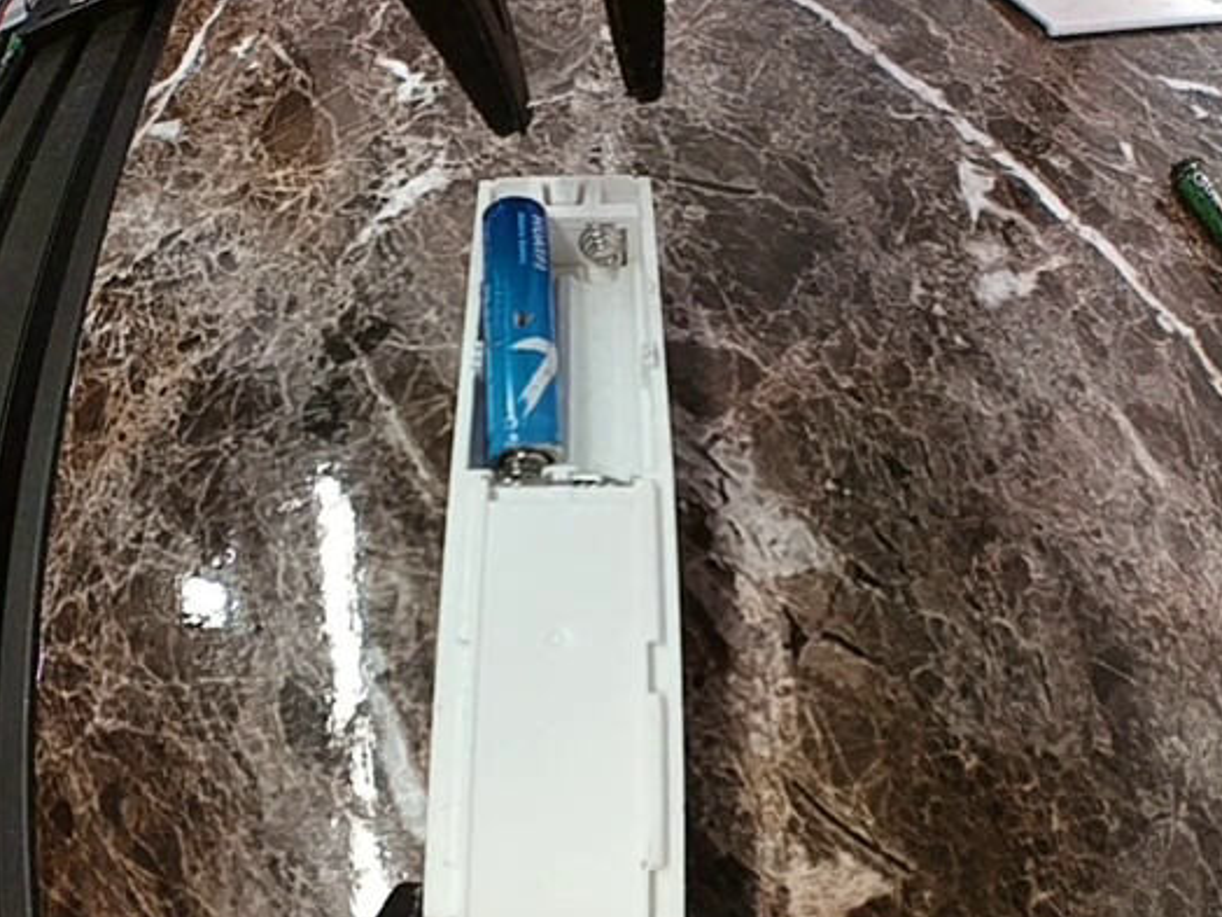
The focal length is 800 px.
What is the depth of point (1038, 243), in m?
0.139
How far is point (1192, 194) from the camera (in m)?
0.136
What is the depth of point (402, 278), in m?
0.151
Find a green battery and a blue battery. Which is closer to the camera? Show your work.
Green battery: at (1192, 178), depth: about 13.5 cm
Blue battery: at (518, 311), depth: about 11.0 cm
Comparison: 11.0 < 13.5
Closer: blue battery
